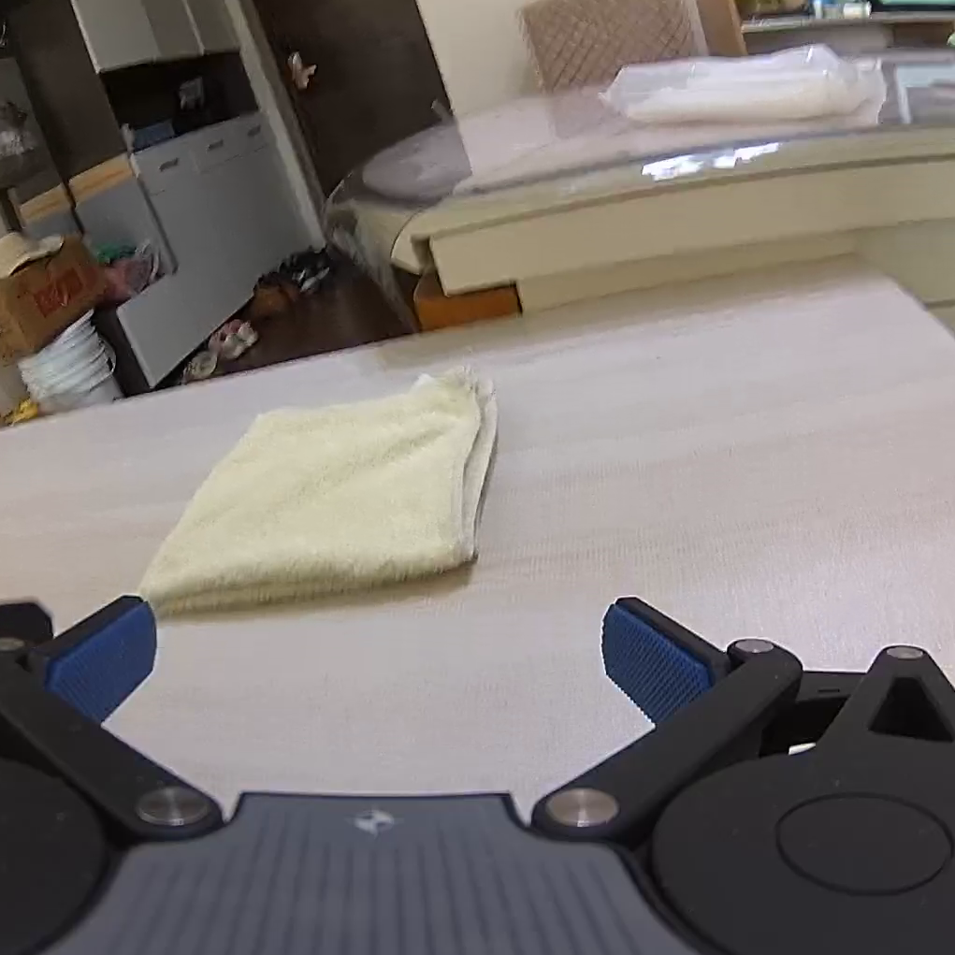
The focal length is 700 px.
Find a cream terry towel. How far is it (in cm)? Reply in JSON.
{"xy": [361, 495], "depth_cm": 29.8}
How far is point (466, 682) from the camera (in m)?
0.21
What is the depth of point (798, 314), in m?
0.34
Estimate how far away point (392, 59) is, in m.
3.03
